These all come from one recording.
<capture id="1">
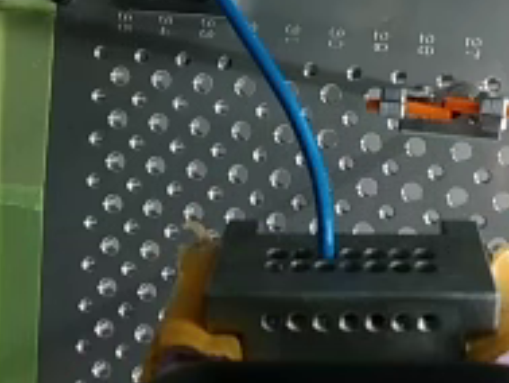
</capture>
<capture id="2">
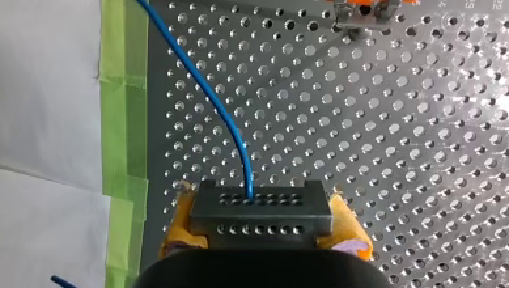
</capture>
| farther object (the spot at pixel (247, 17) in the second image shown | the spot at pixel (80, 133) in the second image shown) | The spot at pixel (80, 133) in the second image shown |
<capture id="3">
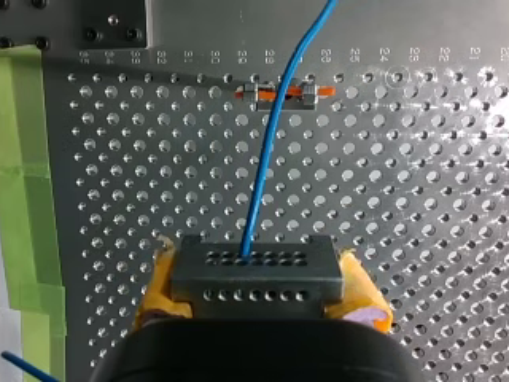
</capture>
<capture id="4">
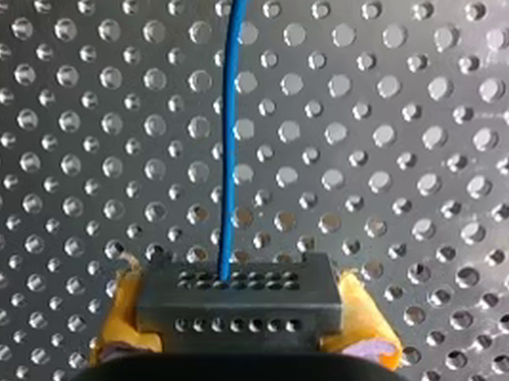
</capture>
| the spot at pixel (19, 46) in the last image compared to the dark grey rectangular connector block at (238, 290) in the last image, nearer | The dark grey rectangular connector block at (238, 290) in the last image |
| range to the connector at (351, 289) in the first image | 113 mm |
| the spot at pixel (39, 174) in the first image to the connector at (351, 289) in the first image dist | 310 mm |
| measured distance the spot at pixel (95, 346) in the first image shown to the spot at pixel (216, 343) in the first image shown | 299 mm |
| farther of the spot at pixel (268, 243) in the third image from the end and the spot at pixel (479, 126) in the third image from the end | The spot at pixel (479, 126) in the third image from the end |
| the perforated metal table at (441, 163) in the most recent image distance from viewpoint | 247 mm |
